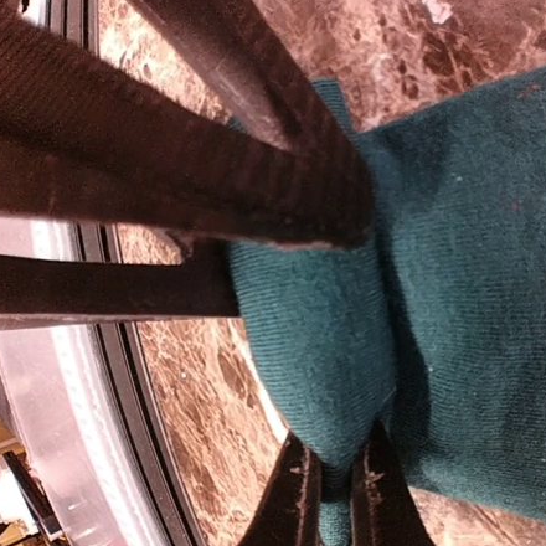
Question: Quick one: depth of the dark teal-green fabric sock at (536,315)? Tell me briefly.
Answer: 6 centimeters from the camera.

Question: Tell me whether the dark teal-green fabric sock sits left of the fingers.
Answer: No.

